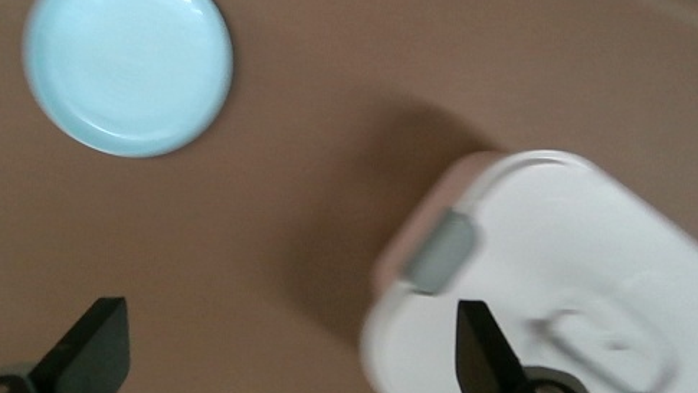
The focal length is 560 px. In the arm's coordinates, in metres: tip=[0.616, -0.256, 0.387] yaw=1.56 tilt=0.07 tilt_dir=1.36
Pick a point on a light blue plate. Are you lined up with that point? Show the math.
Light blue plate: pixel (125, 48)
Where the gripper would land: (288, 142)
Error right in the image ≈ -0.151 m
Error up in the image ≈ 0.096 m
Image right, in the arm's axes = (cos(yaw), sin(yaw)) = (cos(1.56), sin(1.56)) = (0.011, 1.000)
Image up, in the arm's axes = (-sin(yaw), cos(yaw)) = (-1.000, 0.011)
Move = error right × image right + error up × image up = -0.151 × (0.011, 1.000) + 0.096 × (-1.000, 0.011) = (-0.098, -0.150) m
New position = tip + move = (0.616, -0.256) + (-0.098, -0.150) = (0.518, -0.406) m
Distance to move = √((-0.098)² + (-0.150)²) = 0.179 m
Lined up (within 0.02 m)? 0.179 ≥ 0.02, so no
